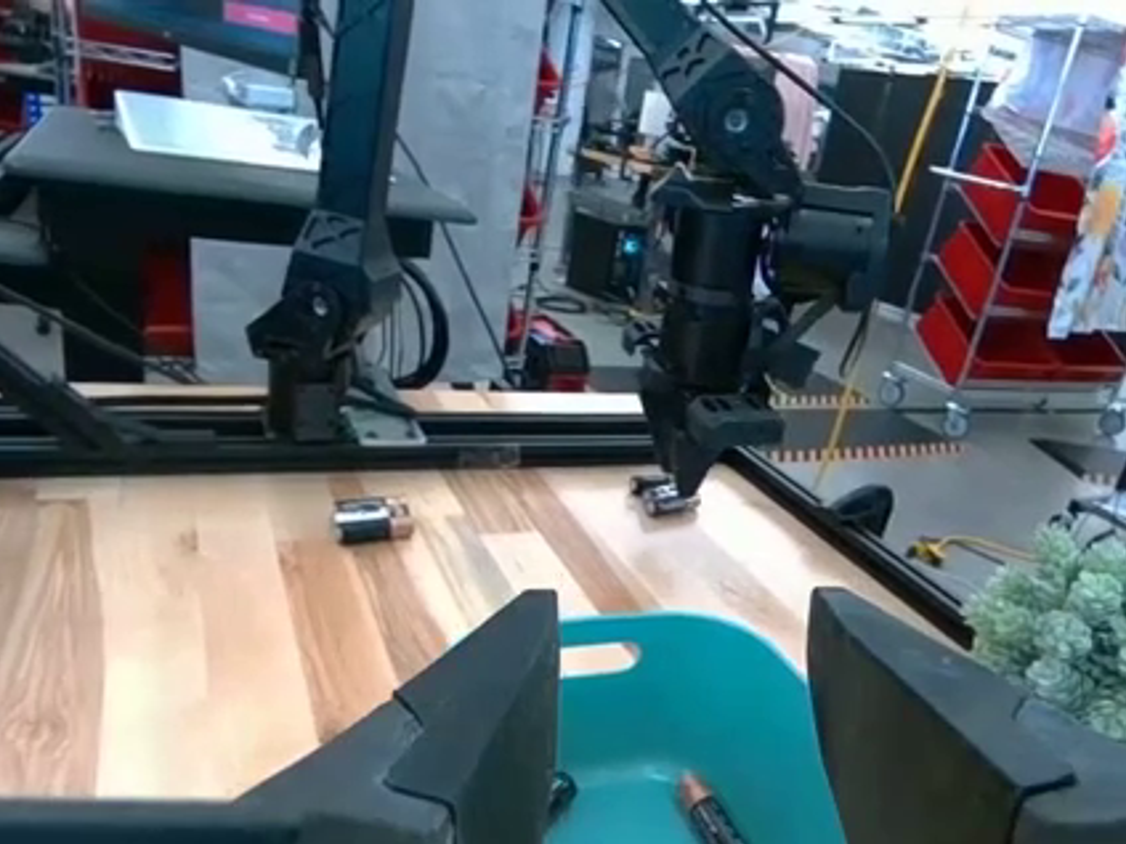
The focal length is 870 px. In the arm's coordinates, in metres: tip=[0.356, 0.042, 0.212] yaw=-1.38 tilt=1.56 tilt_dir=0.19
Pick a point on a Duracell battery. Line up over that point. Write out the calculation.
Duracell battery: pixel (710, 824)
Spot straight below the gripper: below the image
Error right in the image ≈ 0.065 m
Error up in the image ≈ 0.190 m
Image right, in the arm's axes = (cos(yaw), sin(yaw)) = (cos(-1.38), sin(-1.38)) = (0.190, -0.982)
Image up, in the arm's axes = (-sin(yaw), cos(yaw)) = (0.982, 0.190)
Move = error right × image right + error up × image up = 0.065 × (0.190, -0.982) + 0.190 × (0.982, 0.190) = (0.199, -0.028) m
New position = tip + move = (0.356, 0.042) + (0.199, -0.028) = (0.555, 0.014) m
Length of the move = √(0.199² + (-0.028)²) = 0.201 m
Lined up already (within 0.02 m)? 0.201 ≥ 0.02, so no
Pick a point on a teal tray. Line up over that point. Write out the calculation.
Teal tray: pixel (705, 712)
Spot straight below the gripper: below the image
Error right in the image ≈ 0.062 m
Error up in the image ≈ 0.228 m
Image right, in the arm's axes = (cos(yaw), sin(yaw)) = (cos(-1.38), sin(-1.38)) = (0.190, -0.982)
Image up, in the arm's axes = (-sin(yaw), cos(yaw)) = (0.982, 0.190)
Move = error right × image right + error up × image up = 0.062 × (0.190, -0.982) + 0.228 × (0.982, 0.190) = (0.236, -0.018) m
New position = tip + move = (0.356, 0.042) + (0.236, -0.018) = (0.592, 0.024) m
Length of the move = √(0.236² + (-0.018)²) = 0.237 m
Lined up already (within 0.02 m)? 0.237 ≥ 0.02, so no
